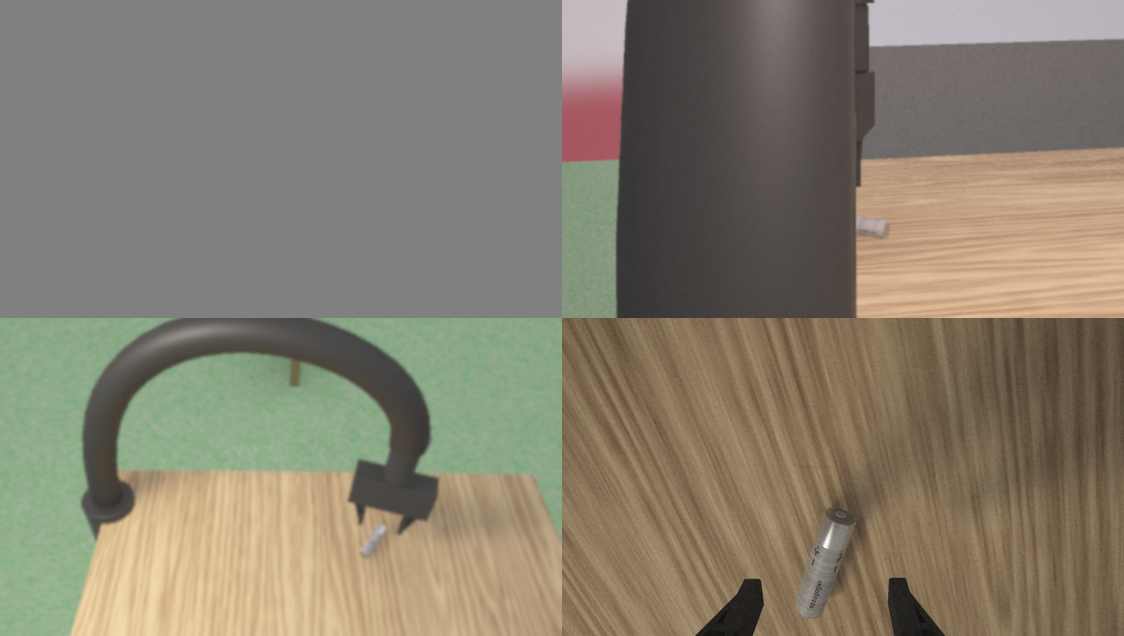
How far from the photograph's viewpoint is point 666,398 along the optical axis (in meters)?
0.15

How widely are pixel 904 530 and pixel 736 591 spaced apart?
0.12 m

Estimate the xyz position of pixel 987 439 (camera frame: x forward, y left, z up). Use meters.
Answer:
(0.146, -0.073, 0.019)

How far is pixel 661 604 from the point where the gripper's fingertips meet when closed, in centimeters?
13.6

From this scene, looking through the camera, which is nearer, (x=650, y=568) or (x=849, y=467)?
(x=849, y=467)

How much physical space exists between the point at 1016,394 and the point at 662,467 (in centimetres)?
19.0

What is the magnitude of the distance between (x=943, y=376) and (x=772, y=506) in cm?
11.4

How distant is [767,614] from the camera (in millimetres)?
192

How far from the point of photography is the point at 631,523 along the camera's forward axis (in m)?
0.18

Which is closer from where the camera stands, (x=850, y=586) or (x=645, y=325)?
(x=645, y=325)

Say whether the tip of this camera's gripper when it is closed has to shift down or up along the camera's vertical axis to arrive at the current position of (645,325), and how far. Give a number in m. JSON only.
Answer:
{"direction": "up", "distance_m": 0.126}

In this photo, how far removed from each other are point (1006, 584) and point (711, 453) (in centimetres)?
18.8

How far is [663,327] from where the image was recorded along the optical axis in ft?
0.46

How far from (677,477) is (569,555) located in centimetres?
10.0

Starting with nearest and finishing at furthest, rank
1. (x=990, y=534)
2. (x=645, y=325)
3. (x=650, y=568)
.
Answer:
(x=645, y=325)
(x=990, y=534)
(x=650, y=568)

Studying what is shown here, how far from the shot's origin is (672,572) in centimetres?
18.6

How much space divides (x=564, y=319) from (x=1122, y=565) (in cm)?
32.2

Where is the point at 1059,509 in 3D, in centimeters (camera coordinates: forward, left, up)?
(15.6, -11.7, -1.8)

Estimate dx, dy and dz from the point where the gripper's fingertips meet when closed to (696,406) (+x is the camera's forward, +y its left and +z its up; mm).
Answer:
(19, 68, 89)

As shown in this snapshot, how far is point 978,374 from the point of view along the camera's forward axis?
13.7 cm

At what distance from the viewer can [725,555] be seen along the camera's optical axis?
0.587ft

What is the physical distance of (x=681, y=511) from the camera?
171 mm

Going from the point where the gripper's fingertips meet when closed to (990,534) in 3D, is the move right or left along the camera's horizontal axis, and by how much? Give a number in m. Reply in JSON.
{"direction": "right", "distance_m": 0.091}

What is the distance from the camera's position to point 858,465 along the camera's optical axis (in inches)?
6.10

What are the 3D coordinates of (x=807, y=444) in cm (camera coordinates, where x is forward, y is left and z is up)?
(15.3, 1.8, 1.7)

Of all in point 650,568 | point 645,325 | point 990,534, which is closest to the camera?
point 645,325

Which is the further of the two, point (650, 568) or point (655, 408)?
point (650, 568)
